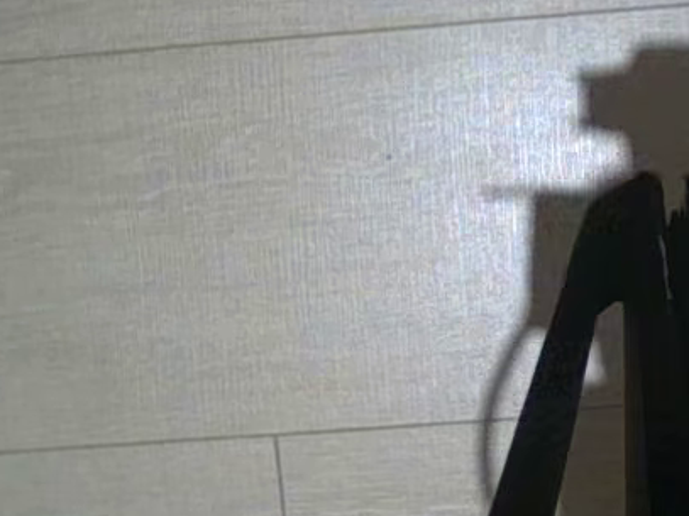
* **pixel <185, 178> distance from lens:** 56.9 cm.
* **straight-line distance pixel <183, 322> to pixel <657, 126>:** 25.3 cm.
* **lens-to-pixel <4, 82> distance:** 58.7 cm.
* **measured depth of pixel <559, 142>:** 52.6 cm.
